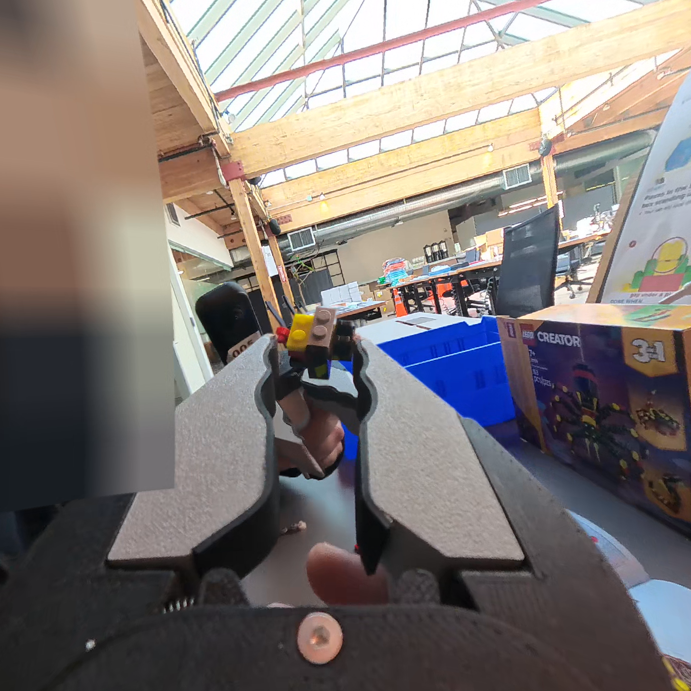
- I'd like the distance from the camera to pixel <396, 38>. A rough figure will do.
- The camera is 198 inches from pixel <396, 38>.
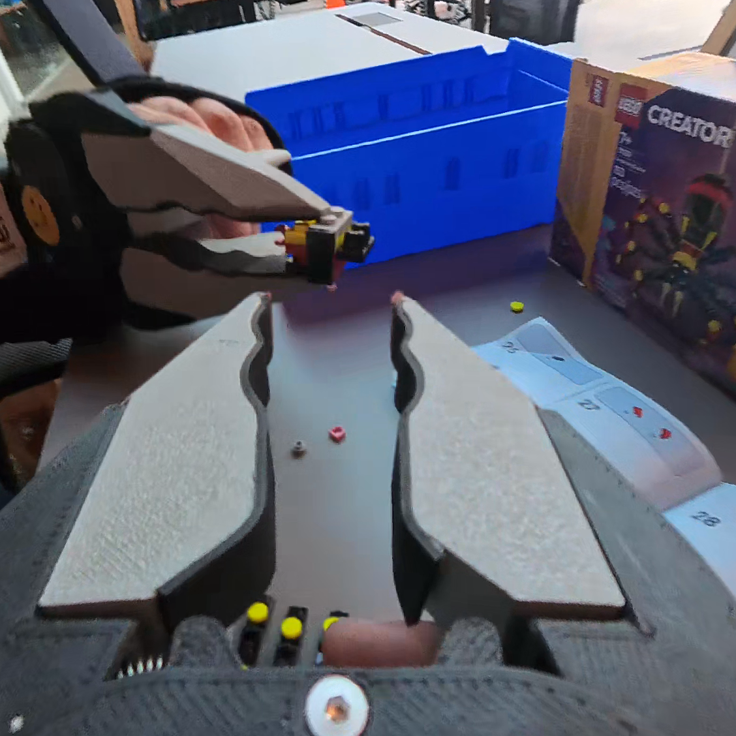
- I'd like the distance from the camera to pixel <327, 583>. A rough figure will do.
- The camera is 9 inches from pixel <327, 583>.
